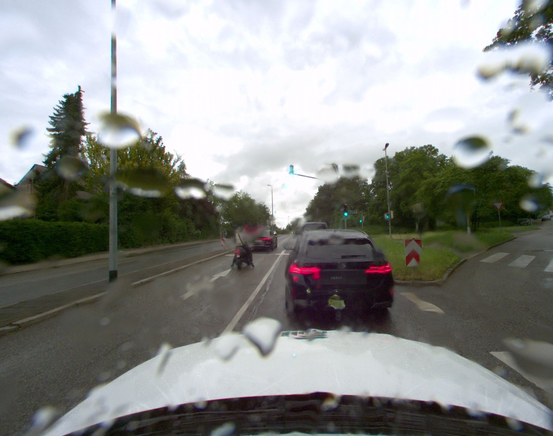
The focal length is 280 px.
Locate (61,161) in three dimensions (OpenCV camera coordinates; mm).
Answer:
(-18491, -4868, 26169)

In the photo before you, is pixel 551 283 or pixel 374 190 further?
pixel 374 190

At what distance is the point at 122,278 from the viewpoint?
8908mm

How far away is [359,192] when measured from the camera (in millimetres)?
57390

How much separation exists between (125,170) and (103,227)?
6162 mm

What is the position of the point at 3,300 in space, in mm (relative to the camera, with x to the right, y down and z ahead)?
(-6501, 1981, 7268)

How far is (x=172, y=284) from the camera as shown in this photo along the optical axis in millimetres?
8387

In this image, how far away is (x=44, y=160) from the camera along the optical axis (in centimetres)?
2801

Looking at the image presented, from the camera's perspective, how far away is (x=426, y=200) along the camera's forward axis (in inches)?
715

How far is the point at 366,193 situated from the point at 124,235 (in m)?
41.2

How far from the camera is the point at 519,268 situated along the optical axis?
8.08 meters

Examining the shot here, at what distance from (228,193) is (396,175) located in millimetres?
43165

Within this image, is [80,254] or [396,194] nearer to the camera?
[80,254]

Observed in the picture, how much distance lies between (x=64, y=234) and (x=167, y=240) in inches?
542

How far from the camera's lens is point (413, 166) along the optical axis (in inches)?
1582

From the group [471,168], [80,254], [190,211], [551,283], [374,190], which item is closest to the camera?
[551,283]

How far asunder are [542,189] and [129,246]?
2794 inches

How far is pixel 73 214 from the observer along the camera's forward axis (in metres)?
24.9

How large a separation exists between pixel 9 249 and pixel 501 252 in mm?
23661

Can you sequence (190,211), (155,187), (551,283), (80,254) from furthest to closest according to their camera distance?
(190,211) > (155,187) > (80,254) > (551,283)

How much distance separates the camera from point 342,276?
4.24 m

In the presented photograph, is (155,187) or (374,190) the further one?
(374,190)

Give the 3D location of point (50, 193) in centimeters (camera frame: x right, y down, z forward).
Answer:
(-2014, -216, 2708)
